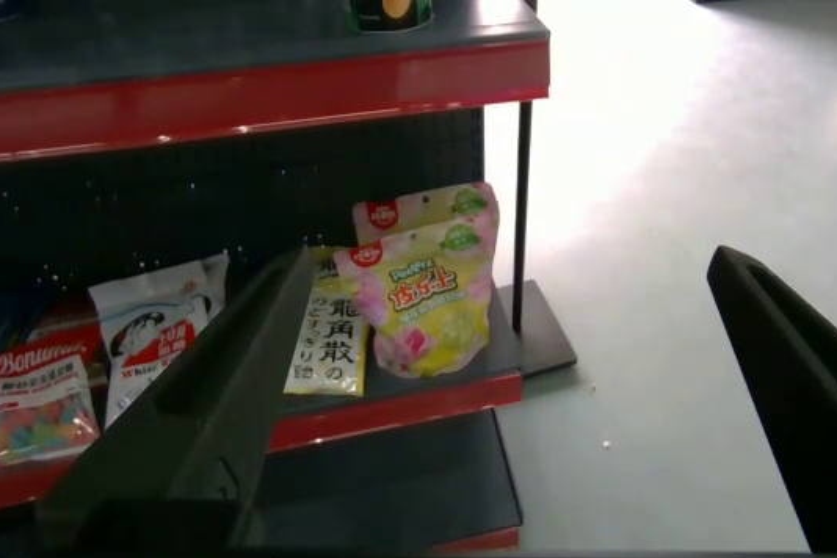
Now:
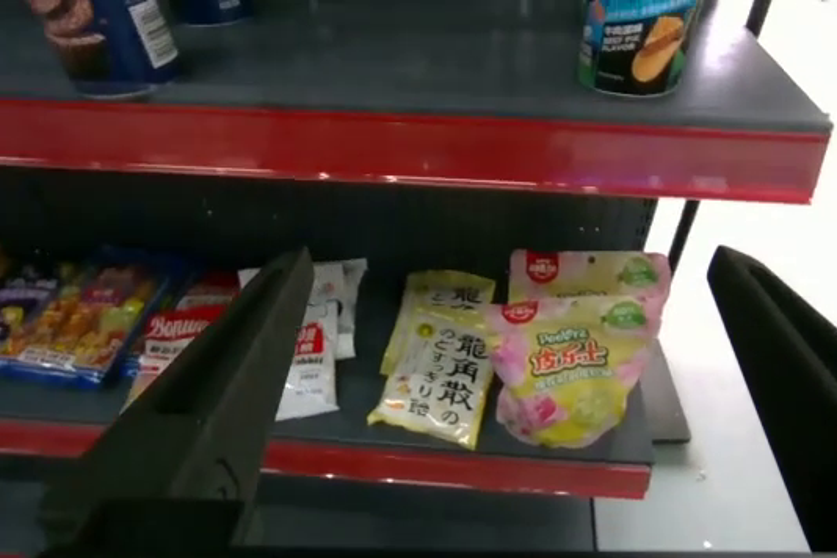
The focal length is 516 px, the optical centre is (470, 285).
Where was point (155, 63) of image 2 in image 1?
out of view
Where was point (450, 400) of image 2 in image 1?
[332, 358]
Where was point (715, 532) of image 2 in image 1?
[612, 432]
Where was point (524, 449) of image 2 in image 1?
[408, 383]
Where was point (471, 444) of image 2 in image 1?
[359, 391]
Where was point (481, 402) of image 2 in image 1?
[362, 353]
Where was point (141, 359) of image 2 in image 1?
out of view
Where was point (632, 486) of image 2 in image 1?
[510, 392]
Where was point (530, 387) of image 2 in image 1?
[396, 323]
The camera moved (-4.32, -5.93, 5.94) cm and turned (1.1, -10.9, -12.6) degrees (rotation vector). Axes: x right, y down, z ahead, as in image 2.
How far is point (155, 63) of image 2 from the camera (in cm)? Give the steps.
Match in image 1: out of view, so can't triangulate
Estimated depth: about 30.7 cm
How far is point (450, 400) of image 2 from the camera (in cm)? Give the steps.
Match in image 1: (332, 358)
Lens distortion: small
Without the rotation = (332, 358) rotated by (-1.1, 10.9, 12.6) degrees = (419, 345)
Parallax in y = 345 - 400 = -55 px
Pixels from centre = 345 - 285 = 60 px
Depth = (focal length * move down - pixels from centre * move ahead) / parallax = (516 * (-5.93) - 60 * 5.94) / (-55) = (-3059.88 - 356.4) / (-55) = -3416.28 / (-55) = 62.1 cm
